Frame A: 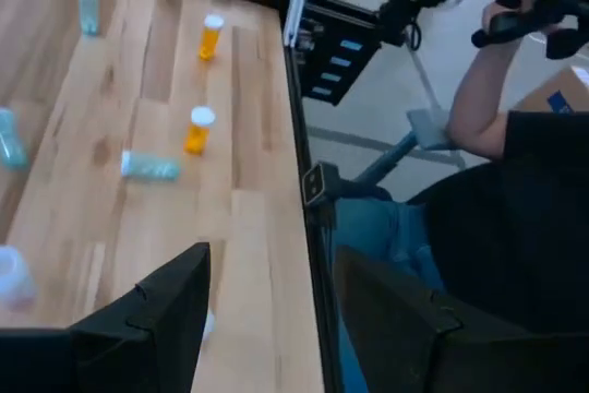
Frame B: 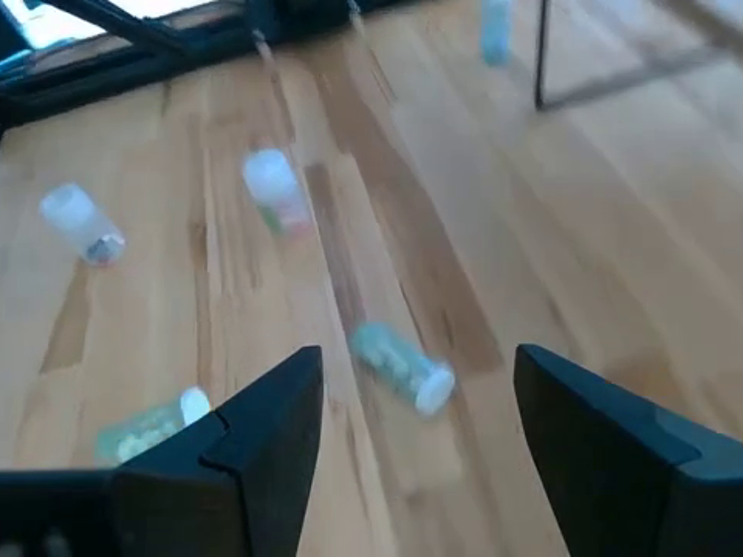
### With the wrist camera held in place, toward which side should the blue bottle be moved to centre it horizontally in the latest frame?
left

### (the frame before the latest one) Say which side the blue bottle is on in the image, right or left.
left

